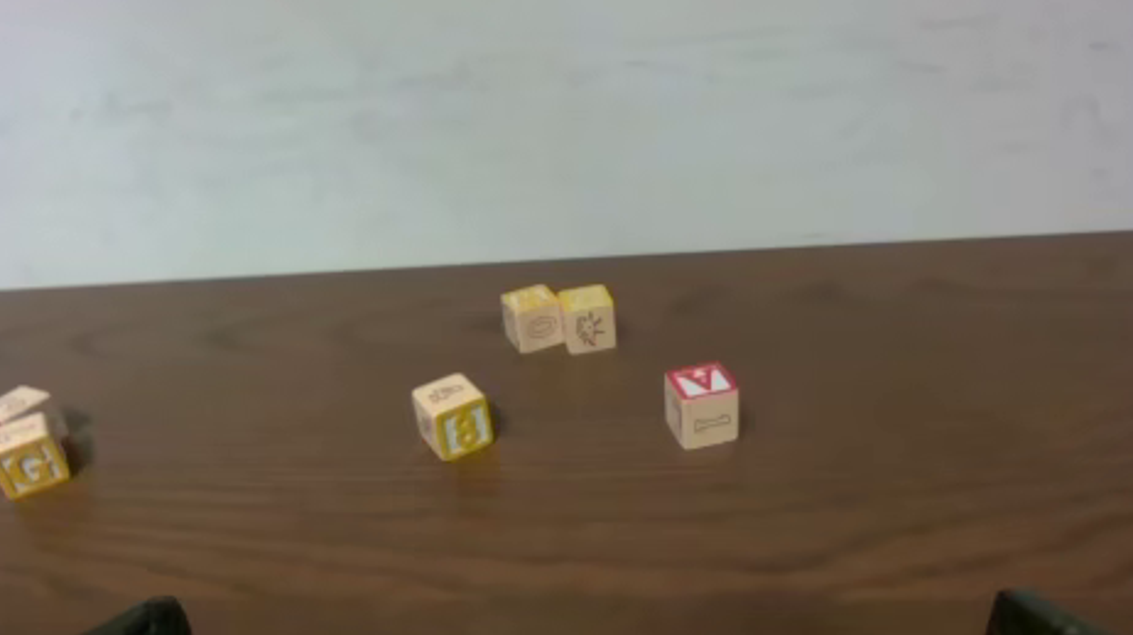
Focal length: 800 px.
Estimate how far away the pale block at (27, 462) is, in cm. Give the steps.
Actual size: about 3.7 cm
Opposite edges: (12, 423), (38, 489)
Size in the image = sqrt((38 - 12)^2 + (489 - 423)^2) = 71 px
Distance = focal length * actual size / size in the image = 800 * 3.7 / 71 = 41.7 cm
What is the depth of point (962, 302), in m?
0.496
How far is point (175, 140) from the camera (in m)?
0.600
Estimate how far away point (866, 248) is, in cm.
57.8
